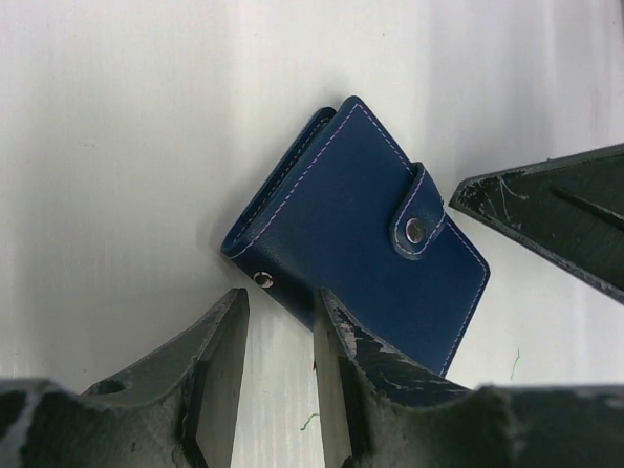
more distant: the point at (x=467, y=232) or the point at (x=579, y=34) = point at (x=579, y=34)
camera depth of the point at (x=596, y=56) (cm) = 28.4
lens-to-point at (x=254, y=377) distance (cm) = 14.4
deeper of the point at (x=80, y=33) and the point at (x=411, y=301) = point at (x=411, y=301)
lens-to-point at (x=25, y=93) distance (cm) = 10.8
